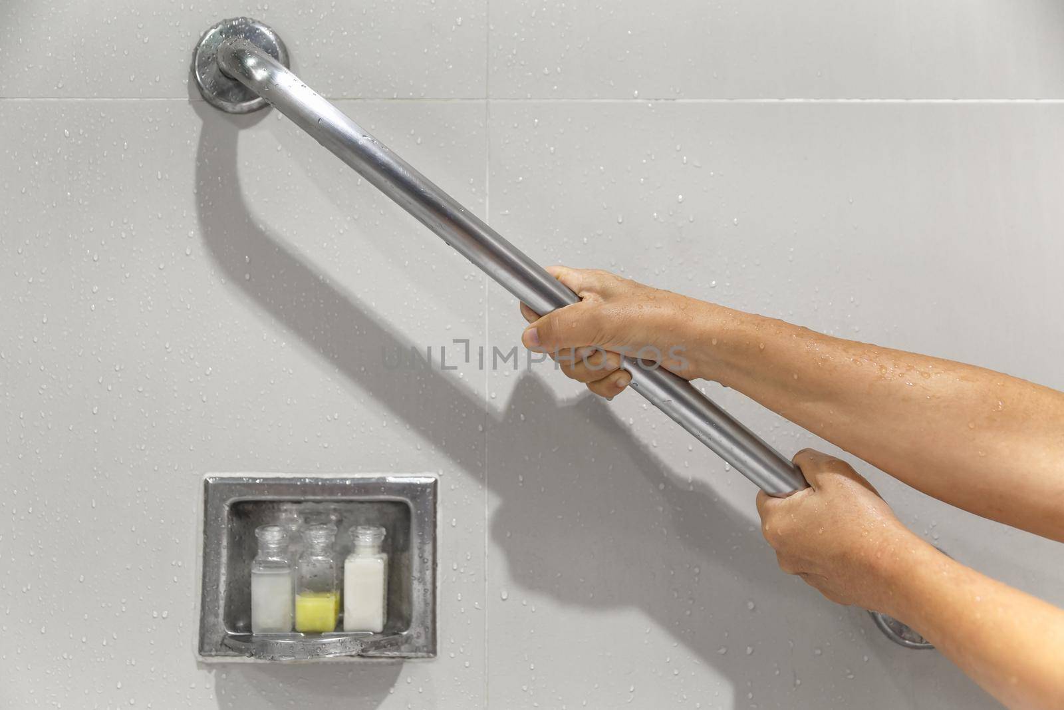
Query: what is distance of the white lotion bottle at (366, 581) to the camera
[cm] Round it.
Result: Approximately 82 cm
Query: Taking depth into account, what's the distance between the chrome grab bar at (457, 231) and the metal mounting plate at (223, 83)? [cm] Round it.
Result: Approximately 27 cm
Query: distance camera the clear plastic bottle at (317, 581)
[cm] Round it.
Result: Approximately 82 cm
